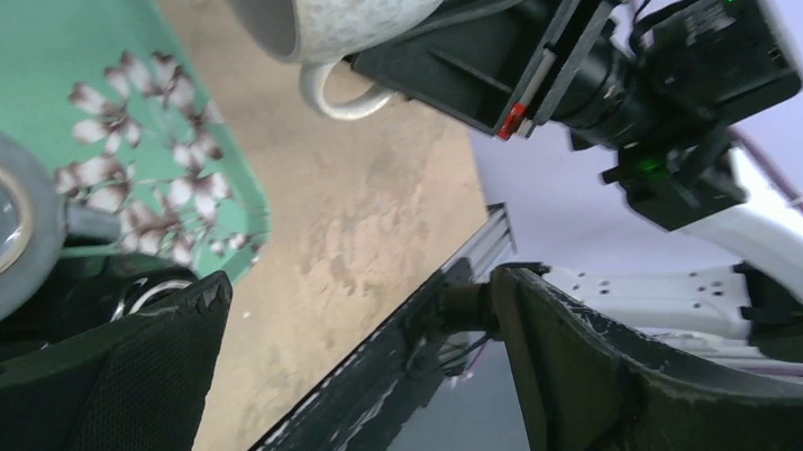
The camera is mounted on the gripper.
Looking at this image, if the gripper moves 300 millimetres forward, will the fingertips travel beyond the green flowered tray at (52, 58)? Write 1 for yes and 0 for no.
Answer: 1
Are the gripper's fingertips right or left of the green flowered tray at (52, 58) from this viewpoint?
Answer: right
